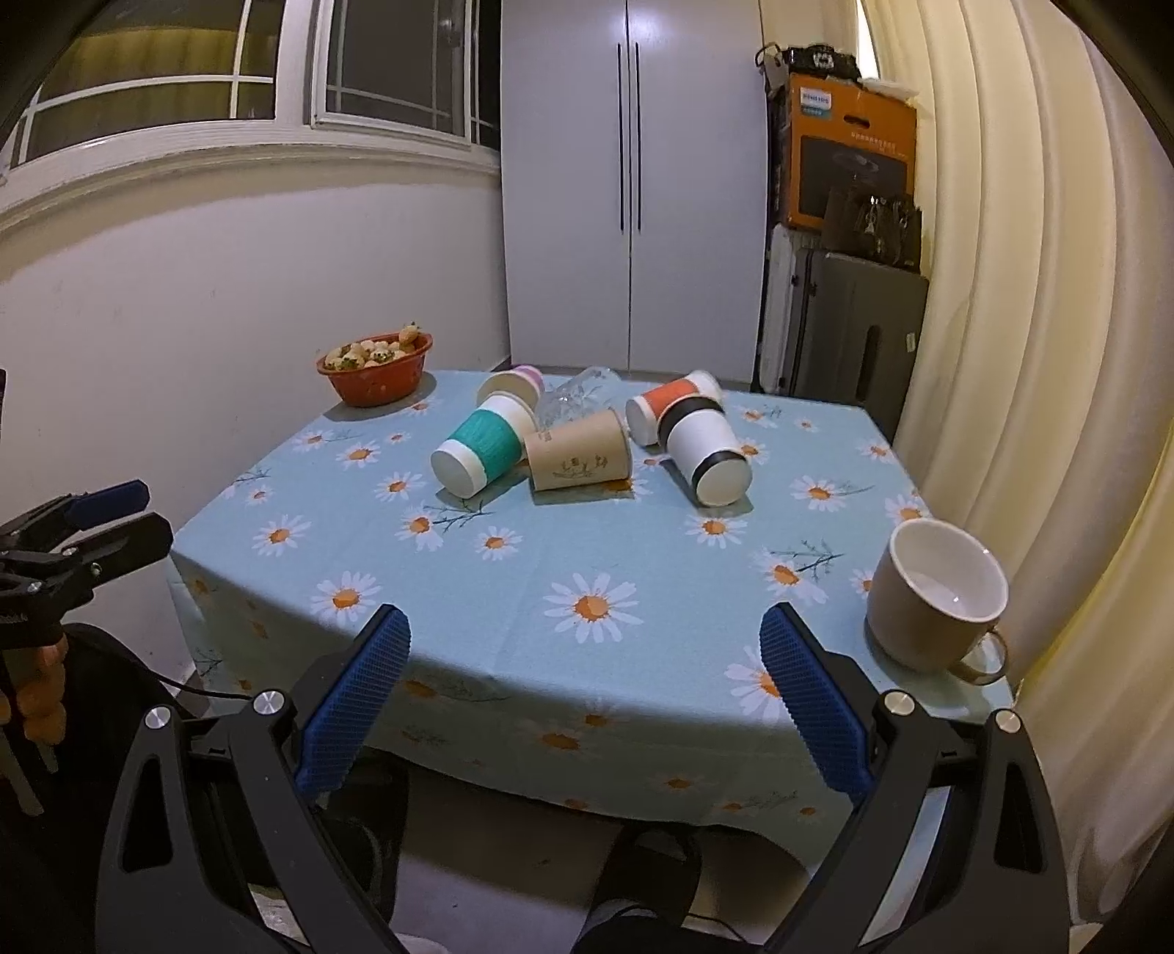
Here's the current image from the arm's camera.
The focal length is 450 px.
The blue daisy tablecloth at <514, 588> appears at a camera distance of 31.8 centimetres.
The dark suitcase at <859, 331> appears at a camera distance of 101.7 centimetres.
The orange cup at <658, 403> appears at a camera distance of 46.1 centimetres.
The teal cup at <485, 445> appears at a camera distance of 39.8 centimetres.
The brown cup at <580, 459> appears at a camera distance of 39.3 centimetres.
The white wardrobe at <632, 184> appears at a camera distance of 138.1 centimetres.
